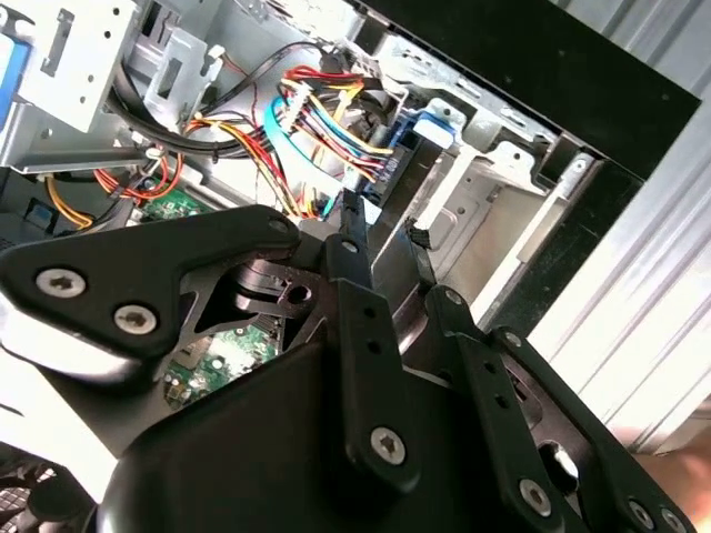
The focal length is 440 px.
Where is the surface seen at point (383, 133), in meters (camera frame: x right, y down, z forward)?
(0.014, -0.062, 0.209)

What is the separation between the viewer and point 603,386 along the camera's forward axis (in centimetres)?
39.4

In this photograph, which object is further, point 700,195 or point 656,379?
point 656,379

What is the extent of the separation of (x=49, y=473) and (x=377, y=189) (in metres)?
0.352

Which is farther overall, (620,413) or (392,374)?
(620,413)

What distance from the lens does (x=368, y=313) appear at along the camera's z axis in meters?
0.095

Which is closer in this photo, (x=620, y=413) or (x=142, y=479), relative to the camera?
(x=142, y=479)

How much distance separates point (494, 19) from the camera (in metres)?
0.167

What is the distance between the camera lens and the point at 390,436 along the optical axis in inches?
2.58

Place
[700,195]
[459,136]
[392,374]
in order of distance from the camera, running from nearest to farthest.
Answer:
[392,374] → [459,136] → [700,195]

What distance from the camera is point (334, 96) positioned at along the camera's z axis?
26.7 cm

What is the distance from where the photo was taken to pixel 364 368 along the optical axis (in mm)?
76

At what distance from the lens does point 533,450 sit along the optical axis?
0.078 meters

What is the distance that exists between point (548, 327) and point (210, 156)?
312 mm

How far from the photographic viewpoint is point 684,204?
351 millimetres

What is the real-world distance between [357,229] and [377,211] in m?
0.071

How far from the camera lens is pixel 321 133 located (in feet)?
0.642

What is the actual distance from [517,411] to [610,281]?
34.1cm

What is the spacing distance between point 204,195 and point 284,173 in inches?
3.94

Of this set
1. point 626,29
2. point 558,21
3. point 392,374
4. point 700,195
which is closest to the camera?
point 392,374

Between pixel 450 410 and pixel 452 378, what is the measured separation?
11mm

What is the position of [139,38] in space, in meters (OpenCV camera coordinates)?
(-0.164, -0.173, 0.333)

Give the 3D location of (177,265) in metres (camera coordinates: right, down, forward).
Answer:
(-0.033, 0.000, 0.081)
